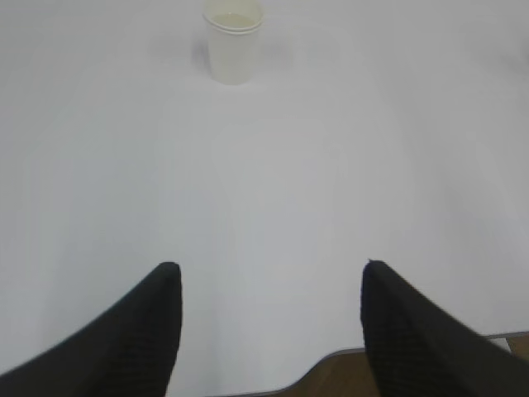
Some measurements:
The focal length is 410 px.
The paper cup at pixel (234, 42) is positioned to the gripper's left.
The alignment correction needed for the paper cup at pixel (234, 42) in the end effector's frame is 39 mm left and 58 mm up.
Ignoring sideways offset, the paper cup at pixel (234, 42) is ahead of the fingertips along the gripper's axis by 383 mm.
